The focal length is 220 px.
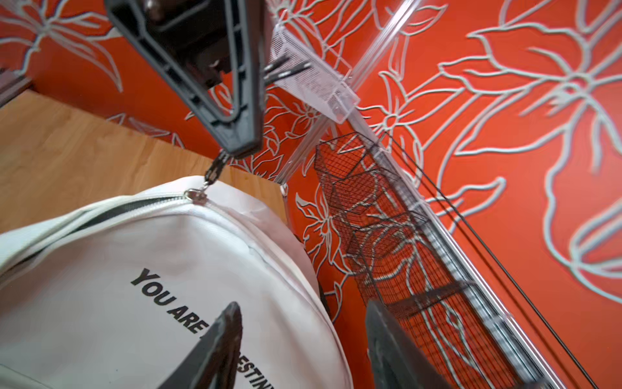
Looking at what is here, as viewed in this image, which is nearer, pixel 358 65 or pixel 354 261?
pixel 354 261

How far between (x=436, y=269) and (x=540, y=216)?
0.165 meters

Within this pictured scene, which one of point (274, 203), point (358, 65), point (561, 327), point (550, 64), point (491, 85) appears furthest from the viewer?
point (274, 203)

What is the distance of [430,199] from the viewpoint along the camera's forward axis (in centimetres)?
44.4

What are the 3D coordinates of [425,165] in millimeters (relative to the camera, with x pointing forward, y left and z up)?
(471, -264, 45)

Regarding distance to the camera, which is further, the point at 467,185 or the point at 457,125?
the point at 457,125

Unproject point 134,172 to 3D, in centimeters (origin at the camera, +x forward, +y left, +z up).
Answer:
(54.4, 42.4, 3.6)

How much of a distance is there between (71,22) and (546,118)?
94.8cm

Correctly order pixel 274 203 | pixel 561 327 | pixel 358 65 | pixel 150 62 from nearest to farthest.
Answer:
pixel 150 62
pixel 561 327
pixel 358 65
pixel 274 203

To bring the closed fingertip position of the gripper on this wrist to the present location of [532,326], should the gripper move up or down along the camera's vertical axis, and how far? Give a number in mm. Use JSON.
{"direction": "down", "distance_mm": 123}

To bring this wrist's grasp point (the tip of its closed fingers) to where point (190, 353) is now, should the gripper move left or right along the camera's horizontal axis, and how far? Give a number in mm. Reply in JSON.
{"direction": "left", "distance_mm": 33}

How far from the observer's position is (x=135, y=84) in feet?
1.962

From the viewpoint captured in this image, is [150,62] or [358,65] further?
[358,65]

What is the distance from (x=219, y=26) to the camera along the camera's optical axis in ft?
0.361

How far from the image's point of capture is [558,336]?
0.892ft

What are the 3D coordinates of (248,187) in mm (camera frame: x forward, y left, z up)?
(772, 195, 1)

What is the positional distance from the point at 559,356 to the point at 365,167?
443 mm

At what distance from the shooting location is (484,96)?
1.365 feet

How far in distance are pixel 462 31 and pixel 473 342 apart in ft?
1.892

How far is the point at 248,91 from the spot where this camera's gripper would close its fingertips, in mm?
95

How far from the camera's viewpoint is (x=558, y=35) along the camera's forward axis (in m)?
0.351

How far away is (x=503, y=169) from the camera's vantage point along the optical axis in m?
0.363

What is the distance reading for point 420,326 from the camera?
1.308 ft

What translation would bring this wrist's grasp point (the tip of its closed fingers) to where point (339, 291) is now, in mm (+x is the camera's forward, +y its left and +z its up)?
(470, -93, -200)

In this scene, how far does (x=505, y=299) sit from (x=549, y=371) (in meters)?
0.080

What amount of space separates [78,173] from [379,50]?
32.77 inches

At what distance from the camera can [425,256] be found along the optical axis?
422 mm
